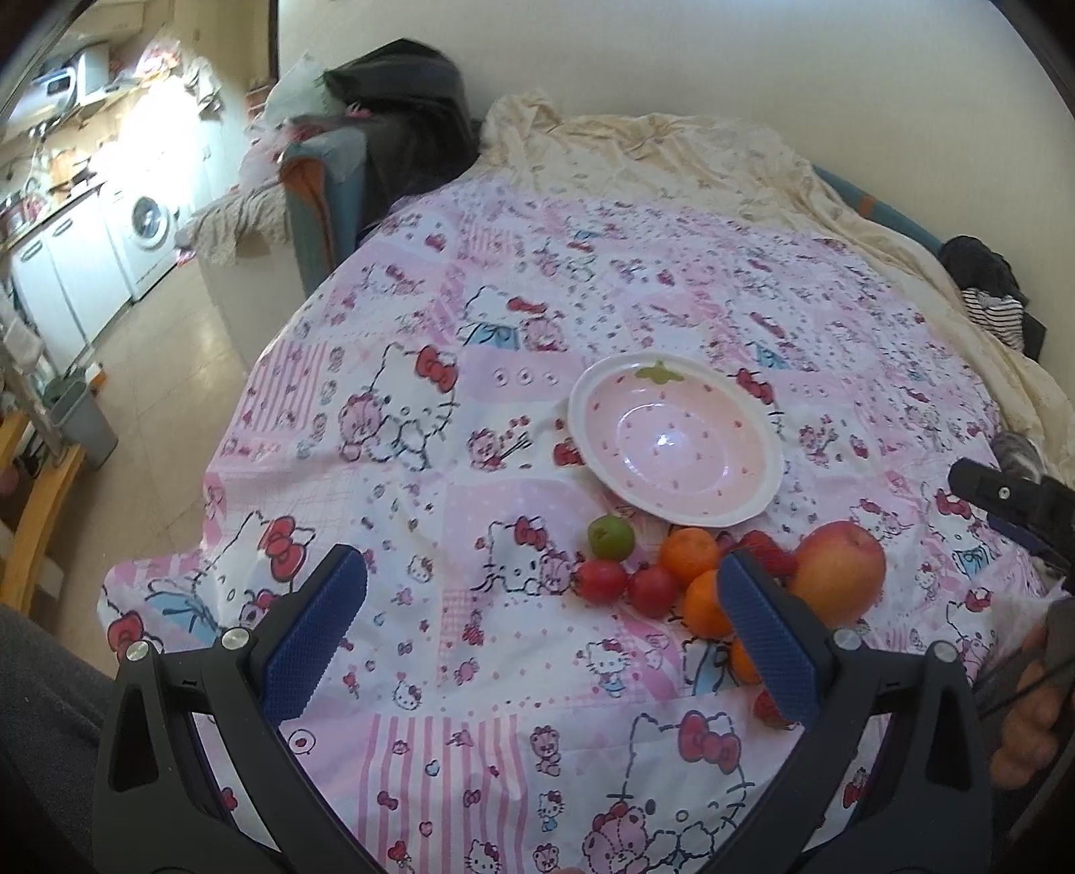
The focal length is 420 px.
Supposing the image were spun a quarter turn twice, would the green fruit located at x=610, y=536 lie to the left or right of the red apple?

right

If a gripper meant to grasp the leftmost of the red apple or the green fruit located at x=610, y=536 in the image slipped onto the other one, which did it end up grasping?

the red apple

